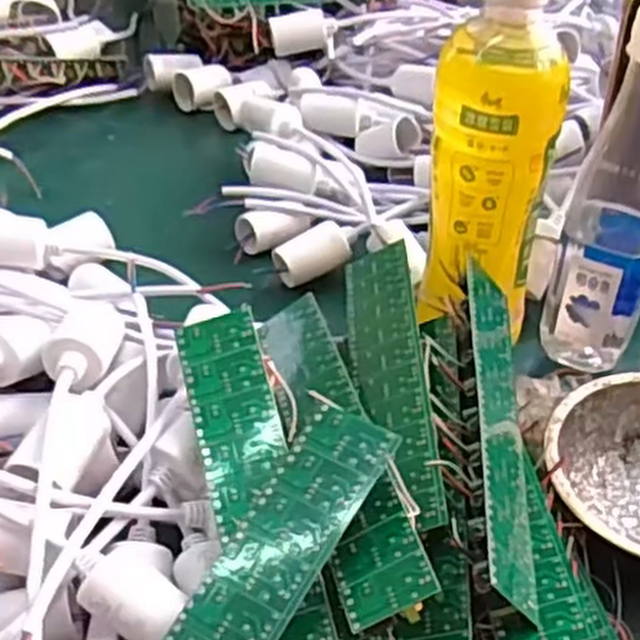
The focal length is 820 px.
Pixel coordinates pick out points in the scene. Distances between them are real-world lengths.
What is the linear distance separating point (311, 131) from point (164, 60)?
0.181m

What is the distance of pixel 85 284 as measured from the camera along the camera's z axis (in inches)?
20.40

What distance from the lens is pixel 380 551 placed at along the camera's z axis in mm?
306

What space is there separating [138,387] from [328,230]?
0.606 ft

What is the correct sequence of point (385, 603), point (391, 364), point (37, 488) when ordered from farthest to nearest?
point (391, 364) → point (37, 488) → point (385, 603)

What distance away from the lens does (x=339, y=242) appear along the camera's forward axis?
0.547 metres

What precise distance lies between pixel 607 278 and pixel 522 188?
71 millimetres

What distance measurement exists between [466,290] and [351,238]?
5.81 inches

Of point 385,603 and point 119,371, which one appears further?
point 119,371

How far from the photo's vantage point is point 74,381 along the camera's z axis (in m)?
0.396

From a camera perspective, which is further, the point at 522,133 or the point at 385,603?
the point at 522,133

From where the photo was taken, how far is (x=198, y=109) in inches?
29.63

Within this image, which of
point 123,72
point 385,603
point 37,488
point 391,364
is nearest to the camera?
point 385,603

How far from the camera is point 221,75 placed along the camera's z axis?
0.764 meters

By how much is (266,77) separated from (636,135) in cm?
39.3

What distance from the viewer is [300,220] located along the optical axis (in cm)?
58.4

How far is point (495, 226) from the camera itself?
44.6 centimetres

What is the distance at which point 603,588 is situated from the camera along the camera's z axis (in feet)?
1.102

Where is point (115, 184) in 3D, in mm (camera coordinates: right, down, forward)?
(-148, -94, 678)

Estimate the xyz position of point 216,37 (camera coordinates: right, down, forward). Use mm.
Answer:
(-83, -237, 805)

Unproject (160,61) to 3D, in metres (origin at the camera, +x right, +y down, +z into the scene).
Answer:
(-0.125, -0.203, 0.764)

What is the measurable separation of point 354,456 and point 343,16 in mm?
536

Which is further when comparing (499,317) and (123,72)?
(123,72)
